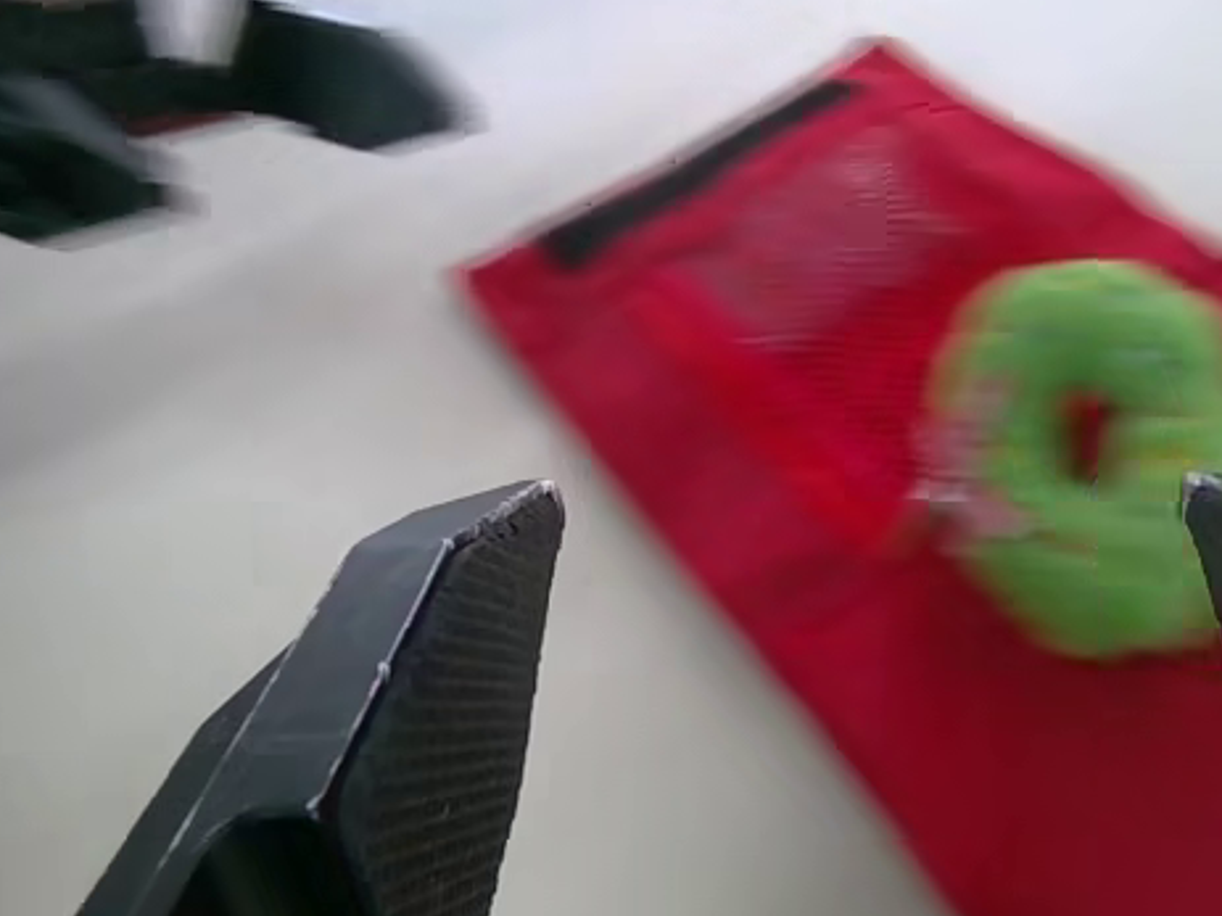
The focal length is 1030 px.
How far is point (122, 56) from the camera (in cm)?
23.7
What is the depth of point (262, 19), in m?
0.251
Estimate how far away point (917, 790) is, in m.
0.204
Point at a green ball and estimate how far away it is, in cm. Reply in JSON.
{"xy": [1091, 563], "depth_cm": 18.1}
